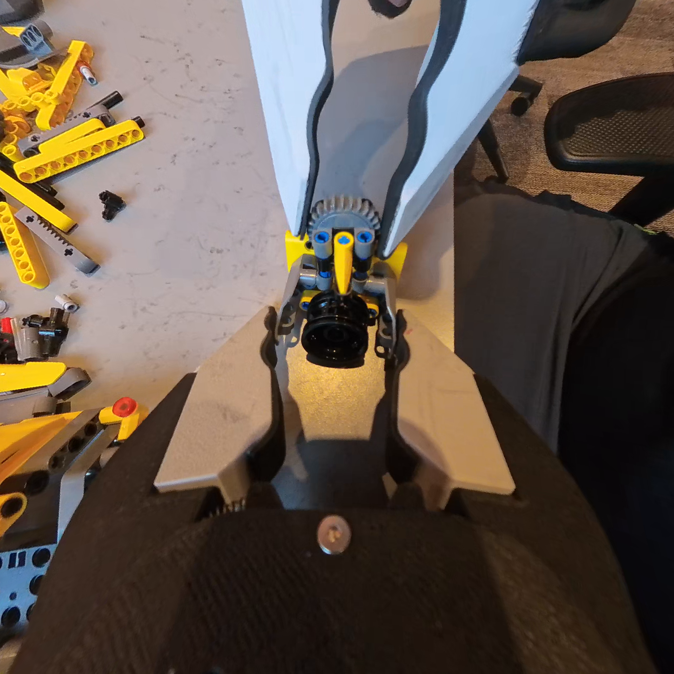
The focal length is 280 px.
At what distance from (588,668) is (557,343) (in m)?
0.252

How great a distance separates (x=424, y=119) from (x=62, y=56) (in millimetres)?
261

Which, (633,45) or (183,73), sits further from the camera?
(633,45)

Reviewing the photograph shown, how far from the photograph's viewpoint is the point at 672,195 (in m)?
0.299

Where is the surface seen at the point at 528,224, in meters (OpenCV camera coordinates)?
(0.179, -0.105, 0.264)

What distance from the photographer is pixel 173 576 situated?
0.045 metres

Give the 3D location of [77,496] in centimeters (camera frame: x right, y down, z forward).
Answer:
(-8.8, 5.4, 9.6)

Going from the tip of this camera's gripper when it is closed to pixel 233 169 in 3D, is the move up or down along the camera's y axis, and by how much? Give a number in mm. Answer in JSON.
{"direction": "up", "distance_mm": 89}

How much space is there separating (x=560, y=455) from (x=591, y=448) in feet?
0.081

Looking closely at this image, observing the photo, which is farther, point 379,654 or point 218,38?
point 218,38

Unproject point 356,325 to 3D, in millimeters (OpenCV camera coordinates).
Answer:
(8, -5, 119)

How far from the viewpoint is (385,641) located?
0.128 ft

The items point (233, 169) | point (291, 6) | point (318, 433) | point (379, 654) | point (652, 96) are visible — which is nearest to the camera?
point (379, 654)

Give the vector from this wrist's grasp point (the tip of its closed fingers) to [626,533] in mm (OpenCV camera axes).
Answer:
(186, 141, 29)

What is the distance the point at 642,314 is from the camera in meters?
0.205

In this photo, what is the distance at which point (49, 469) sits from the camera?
9.4 cm

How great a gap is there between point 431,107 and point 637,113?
0.289 metres

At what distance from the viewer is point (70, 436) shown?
104 mm

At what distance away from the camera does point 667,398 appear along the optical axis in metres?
0.169

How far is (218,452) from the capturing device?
0.067 meters

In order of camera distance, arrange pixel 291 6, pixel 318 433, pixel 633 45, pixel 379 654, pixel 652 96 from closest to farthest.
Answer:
pixel 379 654 < pixel 291 6 < pixel 318 433 < pixel 652 96 < pixel 633 45

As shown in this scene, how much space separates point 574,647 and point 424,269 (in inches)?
5.79

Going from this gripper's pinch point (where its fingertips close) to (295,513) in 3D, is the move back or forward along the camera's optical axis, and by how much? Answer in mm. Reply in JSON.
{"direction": "back", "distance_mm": 100}

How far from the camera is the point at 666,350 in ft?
0.591

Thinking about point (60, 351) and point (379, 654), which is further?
point (60, 351)

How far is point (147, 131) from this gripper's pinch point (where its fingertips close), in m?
0.169

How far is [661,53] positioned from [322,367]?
1941mm
